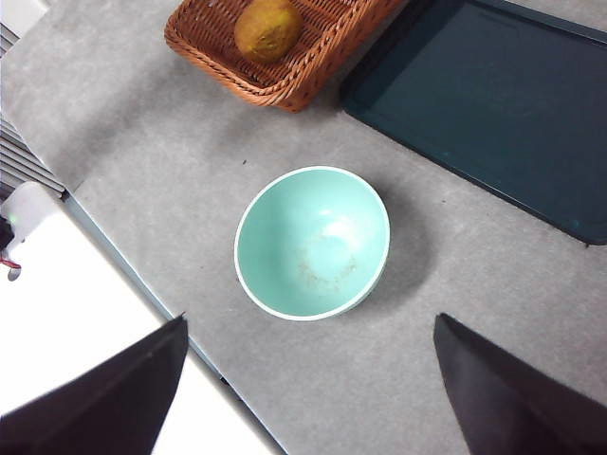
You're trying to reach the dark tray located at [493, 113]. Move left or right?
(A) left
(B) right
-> B
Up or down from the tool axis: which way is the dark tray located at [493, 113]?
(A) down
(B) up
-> B
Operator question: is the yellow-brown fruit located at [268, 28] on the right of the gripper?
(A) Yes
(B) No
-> B
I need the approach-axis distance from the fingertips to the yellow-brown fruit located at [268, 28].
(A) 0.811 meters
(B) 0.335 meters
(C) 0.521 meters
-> B
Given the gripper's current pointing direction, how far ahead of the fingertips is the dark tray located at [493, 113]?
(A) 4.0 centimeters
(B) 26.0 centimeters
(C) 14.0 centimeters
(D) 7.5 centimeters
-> B
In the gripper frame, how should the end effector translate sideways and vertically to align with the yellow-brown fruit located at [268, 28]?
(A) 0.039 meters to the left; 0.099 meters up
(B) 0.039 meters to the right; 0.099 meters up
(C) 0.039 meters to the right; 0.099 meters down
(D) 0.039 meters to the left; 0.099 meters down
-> A
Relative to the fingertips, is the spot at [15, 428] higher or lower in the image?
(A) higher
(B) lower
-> B
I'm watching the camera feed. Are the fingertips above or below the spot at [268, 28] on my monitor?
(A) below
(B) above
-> A
